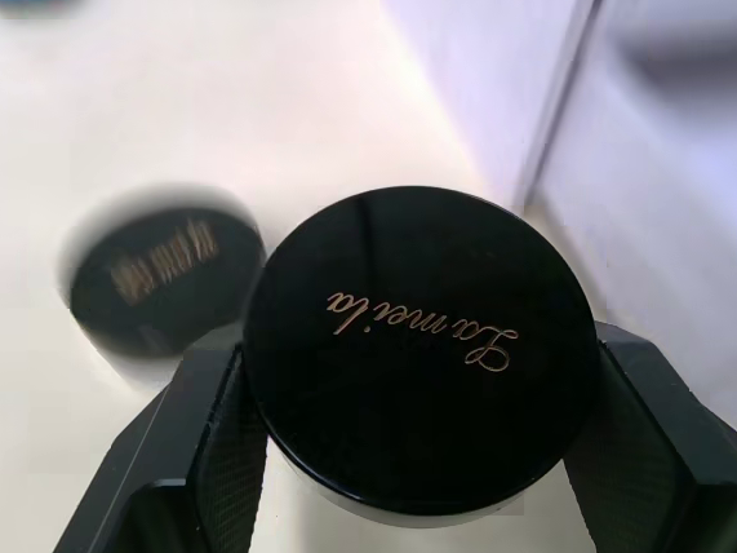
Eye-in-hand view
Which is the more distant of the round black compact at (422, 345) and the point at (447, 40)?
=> The point at (447, 40)
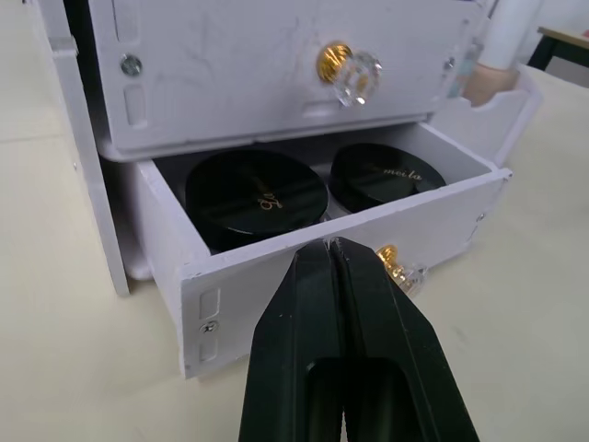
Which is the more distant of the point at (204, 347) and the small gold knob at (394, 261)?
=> The small gold knob at (394, 261)
